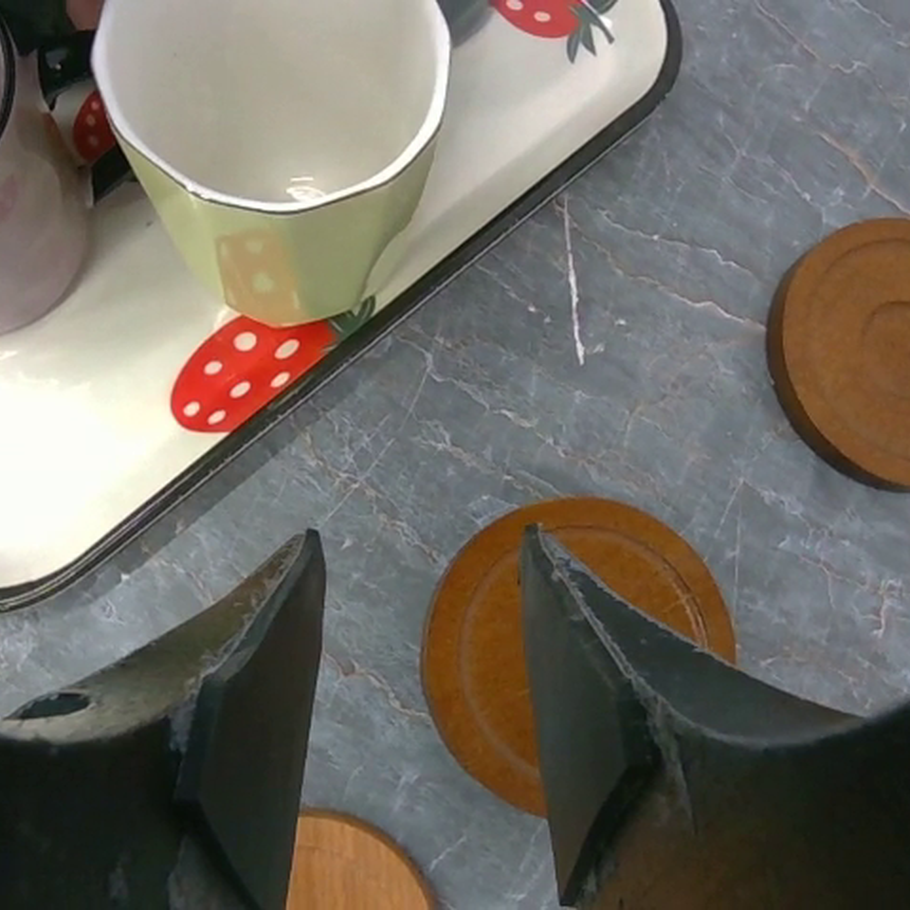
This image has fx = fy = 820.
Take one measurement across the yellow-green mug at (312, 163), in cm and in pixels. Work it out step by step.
Actual size ≈ 6.9 cm
Endpoints: (131, 163), (431, 163)
Size in the image = 431 - 131 = 300 px
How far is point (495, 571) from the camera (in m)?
0.284
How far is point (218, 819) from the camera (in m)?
0.069
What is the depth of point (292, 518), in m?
0.287
